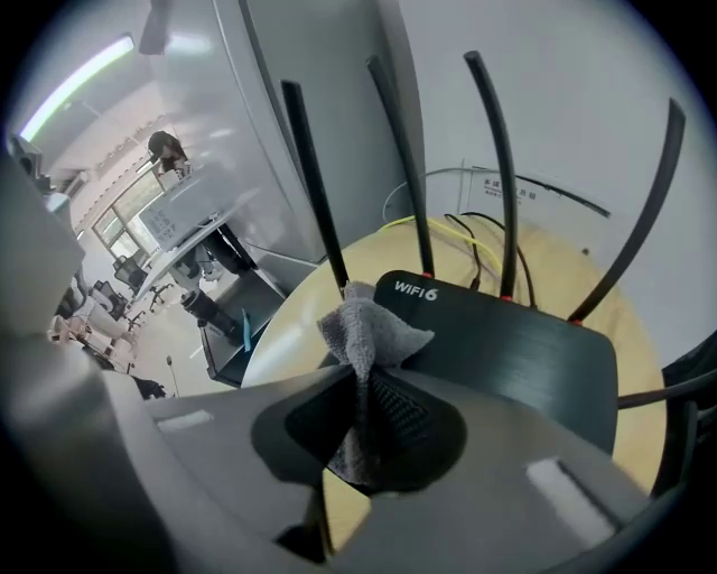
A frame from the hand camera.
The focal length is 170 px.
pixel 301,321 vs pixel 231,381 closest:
pixel 301,321
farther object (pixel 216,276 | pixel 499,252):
pixel 216,276
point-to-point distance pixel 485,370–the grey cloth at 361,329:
9.1 centimeters
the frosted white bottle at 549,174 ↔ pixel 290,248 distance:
not found
